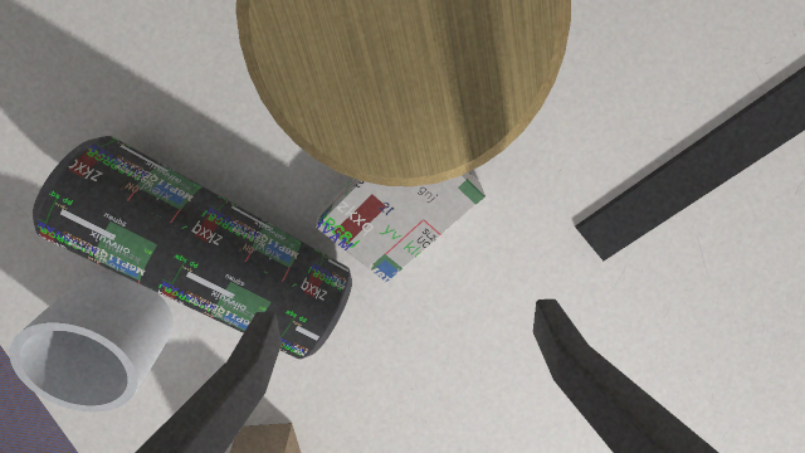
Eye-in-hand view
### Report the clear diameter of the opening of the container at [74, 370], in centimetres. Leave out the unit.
5

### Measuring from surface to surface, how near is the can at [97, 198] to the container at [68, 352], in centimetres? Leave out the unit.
3

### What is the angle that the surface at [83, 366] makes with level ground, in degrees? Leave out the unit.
89

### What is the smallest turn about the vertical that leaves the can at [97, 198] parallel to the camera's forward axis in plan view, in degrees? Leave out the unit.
55

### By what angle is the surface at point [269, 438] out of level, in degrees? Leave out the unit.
90

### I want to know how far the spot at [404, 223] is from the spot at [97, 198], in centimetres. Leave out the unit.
13

